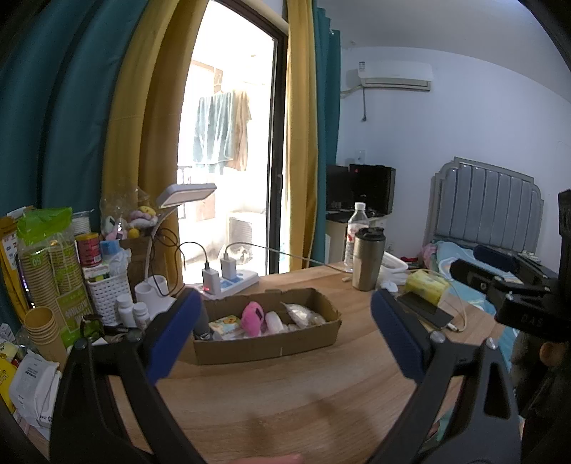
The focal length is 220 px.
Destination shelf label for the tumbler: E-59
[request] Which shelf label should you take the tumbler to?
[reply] The tumbler should go to shelf E-59.
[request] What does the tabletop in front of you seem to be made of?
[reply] Wood or wood-look laminate.
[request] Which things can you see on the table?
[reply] A cardboard box, a white lamp, a metal tumbler, a clear bottle, paper cups and jars.
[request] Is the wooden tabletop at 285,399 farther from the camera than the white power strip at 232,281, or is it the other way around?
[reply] The white power strip is more distant.
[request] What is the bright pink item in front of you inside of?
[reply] It is in the shallow cardboard box on the table.
